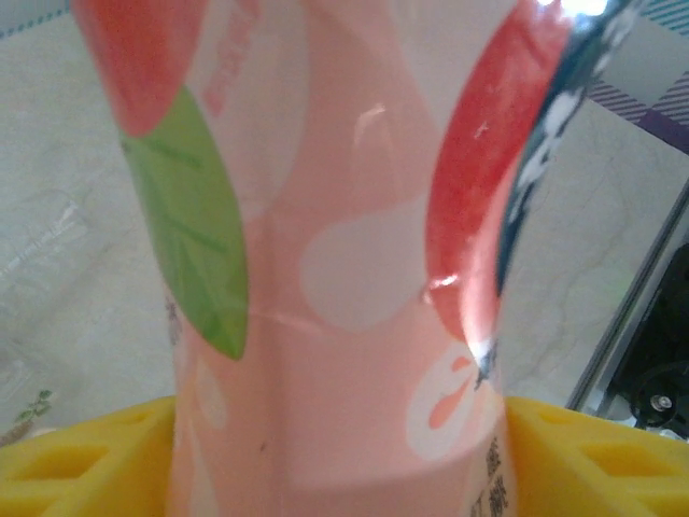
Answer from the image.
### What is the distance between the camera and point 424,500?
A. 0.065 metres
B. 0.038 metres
A

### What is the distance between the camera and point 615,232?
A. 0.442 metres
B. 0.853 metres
A

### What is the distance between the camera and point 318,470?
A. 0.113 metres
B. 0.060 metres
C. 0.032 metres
B

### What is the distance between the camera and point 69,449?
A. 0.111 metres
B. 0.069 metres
B

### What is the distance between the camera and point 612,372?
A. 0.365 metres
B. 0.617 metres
A

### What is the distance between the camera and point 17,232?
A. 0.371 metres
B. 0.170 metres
A

